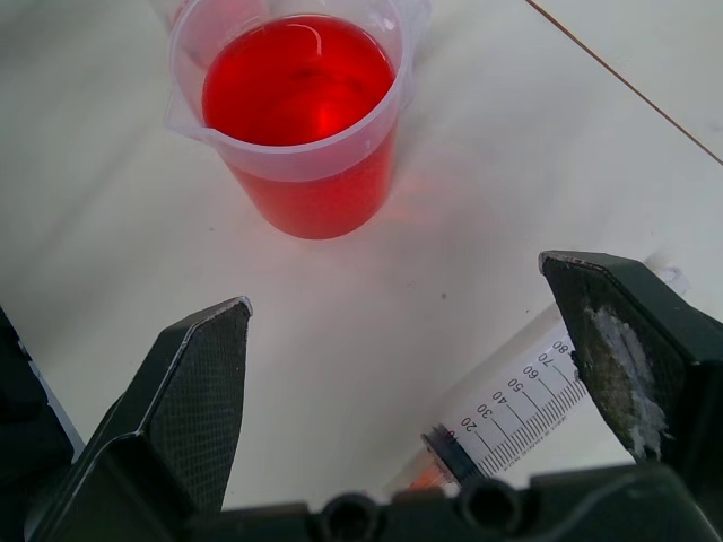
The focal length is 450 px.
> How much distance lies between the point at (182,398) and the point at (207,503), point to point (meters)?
0.017 m
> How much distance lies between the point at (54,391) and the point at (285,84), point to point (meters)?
0.199 m
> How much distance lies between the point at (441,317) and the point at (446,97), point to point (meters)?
0.131 m
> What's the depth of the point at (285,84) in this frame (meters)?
0.206 m
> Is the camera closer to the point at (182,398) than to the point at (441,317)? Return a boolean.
true
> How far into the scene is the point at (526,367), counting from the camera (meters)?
0.217 m
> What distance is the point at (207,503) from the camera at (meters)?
0.068 m
